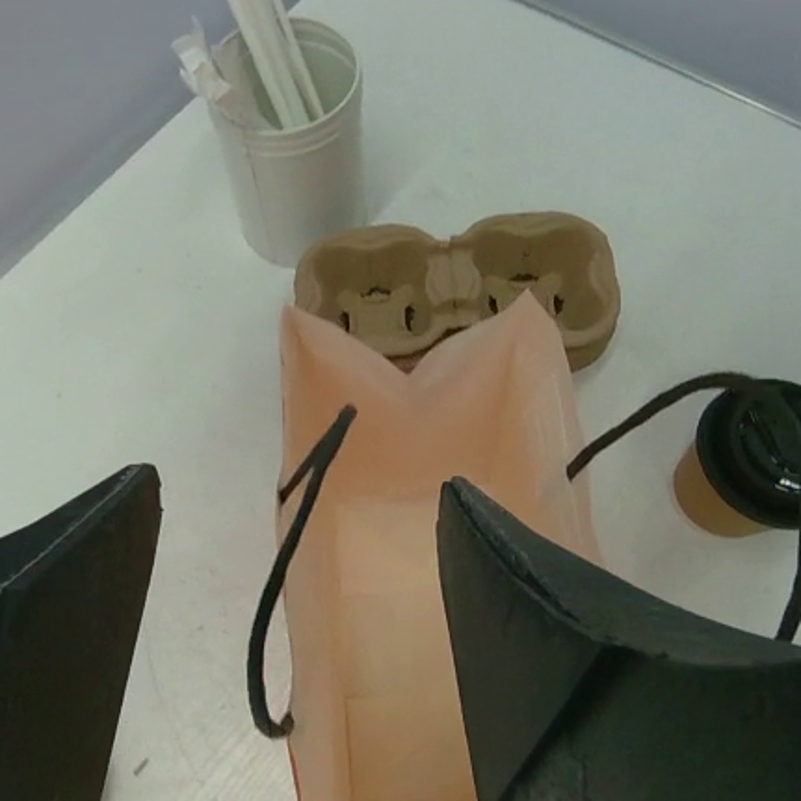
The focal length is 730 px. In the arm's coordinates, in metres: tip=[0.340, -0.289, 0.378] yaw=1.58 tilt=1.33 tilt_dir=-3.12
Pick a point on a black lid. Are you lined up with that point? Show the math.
Black lid: at (742, 437)
Going straight down, the gripper lands at: (354, 668)
Offset right in the image ≈ 0.221 m
Offset up in the image ≈ 0.113 m
Image right, in the arm's axes = (cos(yaw), sin(yaw)) = (cos(1.58), sin(1.58)) = (-0.009, 1.000)
Image up, in the arm's axes = (-sin(yaw), cos(yaw)) = (-1.000, -0.009)
Move = offset right × image right + offset up × image up = 0.221 × (-0.009, 1.000) + 0.113 × (-1.000, -0.009) = (-0.115, 0.220) m
Target = tip + move = (0.340, -0.289) + (-0.115, 0.220) = (0.225, -0.069) m
Length of the move = √((-0.115)² + 0.220²) = 0.248 m
Lined up (within 0.02 m)? 0.248 ≥ 0.02, so no
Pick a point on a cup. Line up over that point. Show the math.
Cup: at (296, 181)
Going straight down, the gripper lands at: (354, 668)
Offset right in the image ≈ -0.034 m
Offset up in the image ≈ 0.304 m
Image right, in the arm's axes = (cos(yaw), sin(yaw)) = (cos(1.58), sin(1.58)) = (-0.009, 1.000)
Image up, in the arm's axes = (-sin(yaw), cos(yaw)) = (-1.000, -0.009)
Move = offset right × image right + offset up × image up = -0.034 × (-0.009, 1.000) + 0.304 × (-1.000, -0.009) = (-0.304, -0.037) m
Target = tip + move = (0.340, -0.289) + (-0.304, -0.037) = (0.036, -0.326) m
Length of the move = √((-0.304)² + (-0.037)²) = 0.306 m
Already lined up (within 0.02 m)? 0.306 ≥ 0.02, so no
